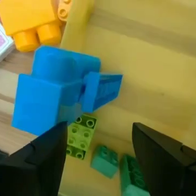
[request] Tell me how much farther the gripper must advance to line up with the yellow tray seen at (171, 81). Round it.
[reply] 0.12m
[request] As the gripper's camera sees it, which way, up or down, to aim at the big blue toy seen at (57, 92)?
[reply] Up
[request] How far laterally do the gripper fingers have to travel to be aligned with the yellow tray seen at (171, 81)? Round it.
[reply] 0.10m right
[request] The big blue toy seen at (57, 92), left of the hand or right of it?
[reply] Left
